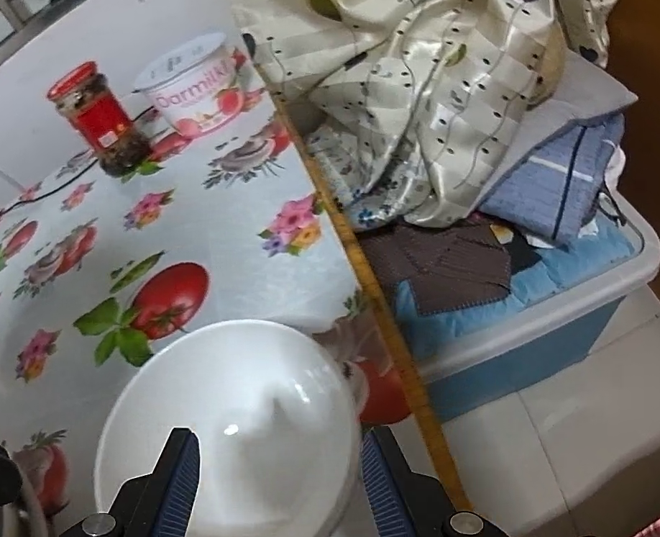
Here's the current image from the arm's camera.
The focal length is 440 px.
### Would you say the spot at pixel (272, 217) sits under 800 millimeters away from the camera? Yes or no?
yes

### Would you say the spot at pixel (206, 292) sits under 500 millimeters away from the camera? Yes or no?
yes

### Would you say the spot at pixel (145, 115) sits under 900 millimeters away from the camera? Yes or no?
yes

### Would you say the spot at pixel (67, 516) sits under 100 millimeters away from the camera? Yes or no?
no

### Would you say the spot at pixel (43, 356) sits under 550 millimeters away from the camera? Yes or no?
yes

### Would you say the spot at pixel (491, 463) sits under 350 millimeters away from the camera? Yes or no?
no

